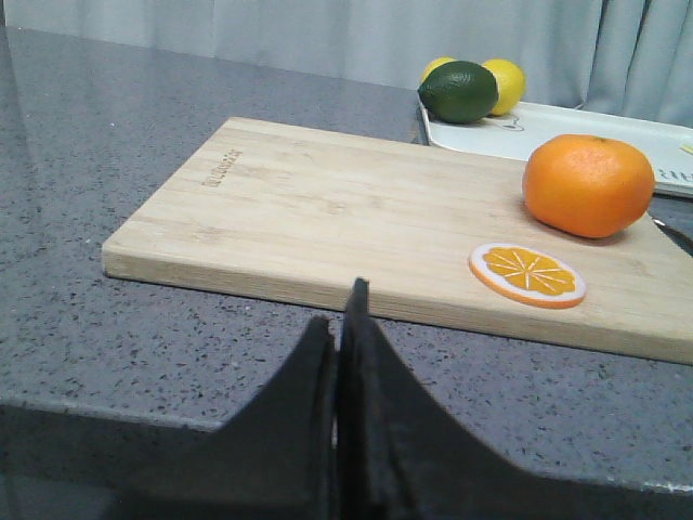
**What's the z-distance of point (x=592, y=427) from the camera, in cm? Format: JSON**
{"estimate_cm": 21.0}

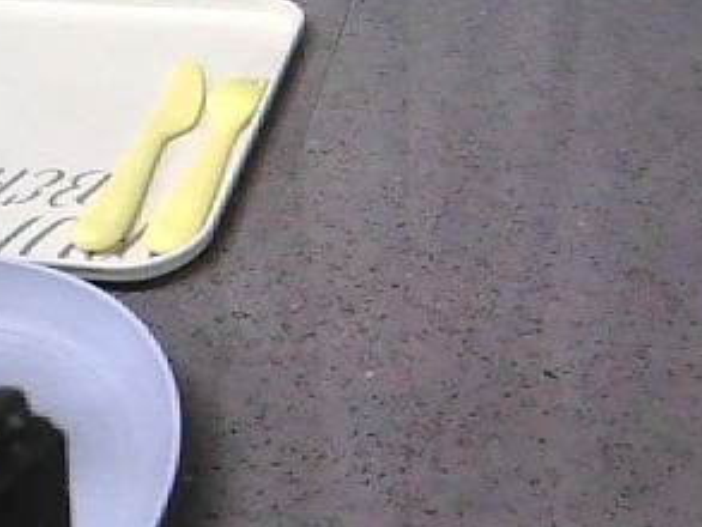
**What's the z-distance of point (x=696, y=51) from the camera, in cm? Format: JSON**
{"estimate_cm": 64.5}

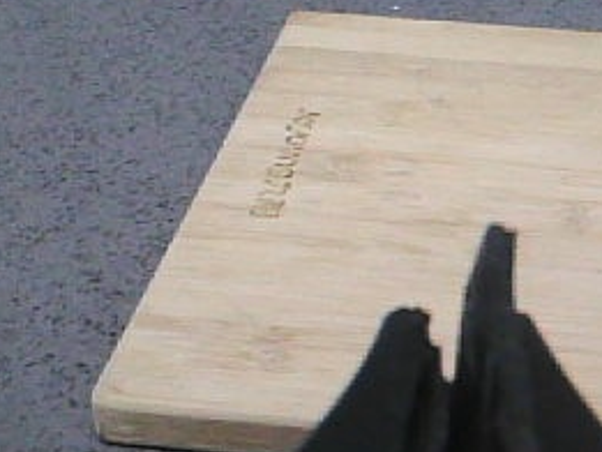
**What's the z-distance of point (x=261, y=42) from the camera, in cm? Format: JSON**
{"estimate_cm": 51.6}

